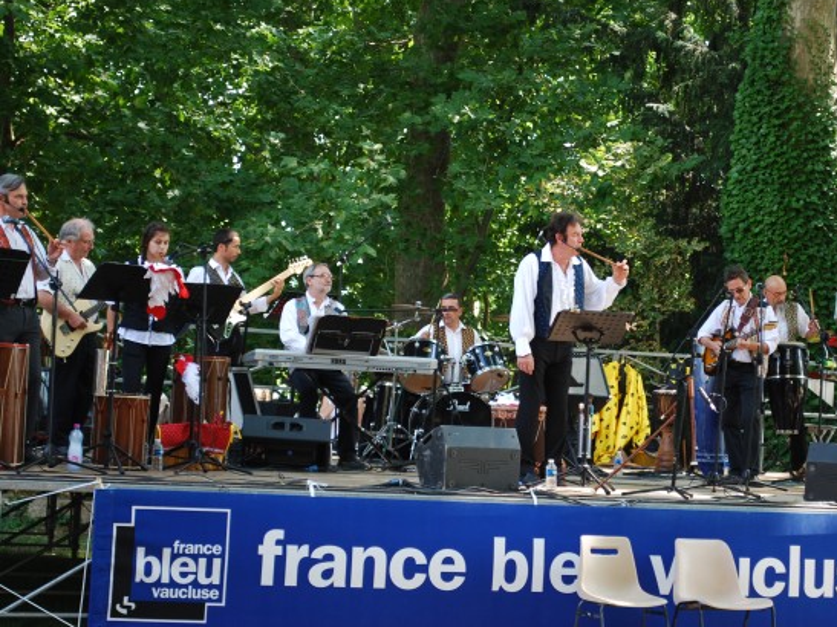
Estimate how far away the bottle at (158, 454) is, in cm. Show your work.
Endpoints: (158, 438), (157, 471)
Physical span ≈ 21.3 cm
Span in the image = √((158 − 157)² + (471 − 438)²) = 33 px
Focal length ≈ 2230 px
Depth = focal length × physical span / span in the image = 2230 × 21.3 / 33 = 1439.4 cm
